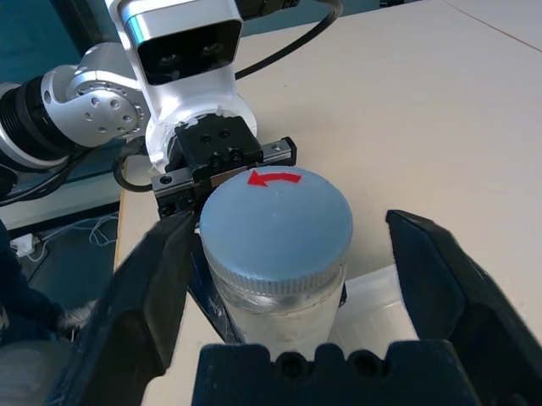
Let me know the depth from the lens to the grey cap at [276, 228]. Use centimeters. 10.9 cm.
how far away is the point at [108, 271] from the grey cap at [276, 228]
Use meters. 1.235 m.
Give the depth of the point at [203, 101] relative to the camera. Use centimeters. 19.1 cm.
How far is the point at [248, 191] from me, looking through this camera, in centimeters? 12.1 cm.
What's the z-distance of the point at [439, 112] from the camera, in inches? 16.4 in.
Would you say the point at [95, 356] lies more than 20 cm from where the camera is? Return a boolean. False
